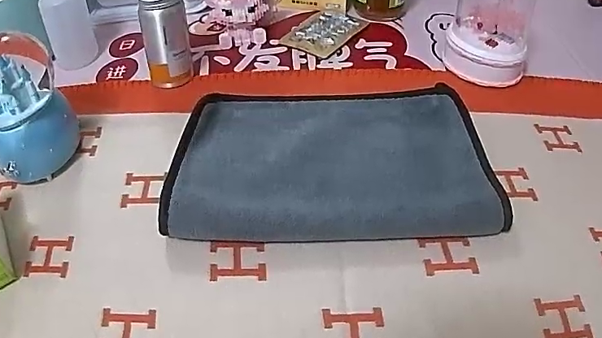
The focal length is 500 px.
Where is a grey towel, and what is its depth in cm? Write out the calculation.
Pixel: (331, 168)
Opposite edges: (166, 175), (488, 160)
Size in pixels = √((488 − 166)² + (175 − 160)²) = 322 px
Physical size ≈ 29.5 cm
Depth = focal length × physical size ÷ size in pixels = 500 × 29.5 ÷ 322 = 45.8 cm
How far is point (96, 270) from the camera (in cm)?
39.3
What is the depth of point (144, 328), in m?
0.361
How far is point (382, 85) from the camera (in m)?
0.548
